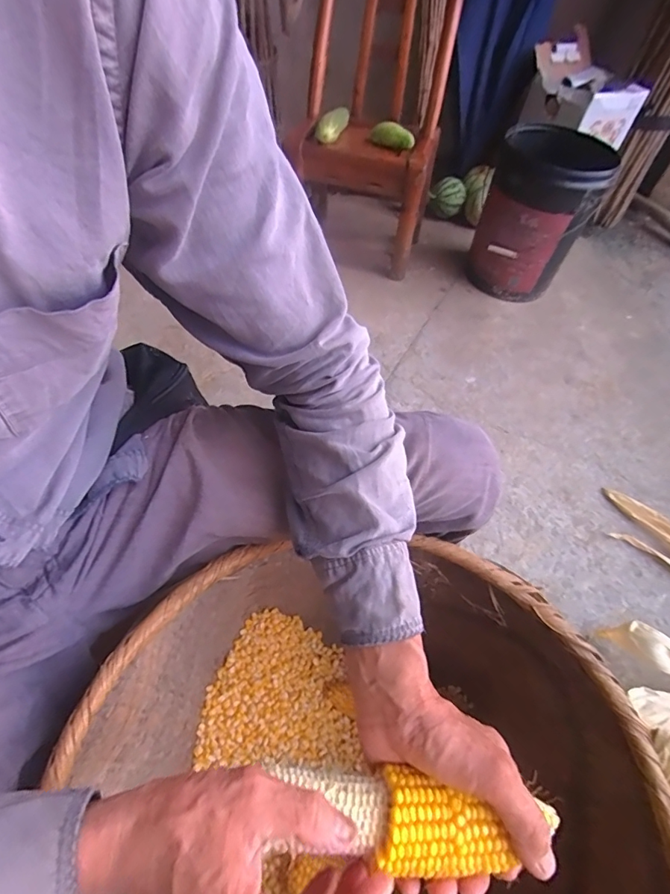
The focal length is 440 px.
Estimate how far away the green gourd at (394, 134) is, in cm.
117.5
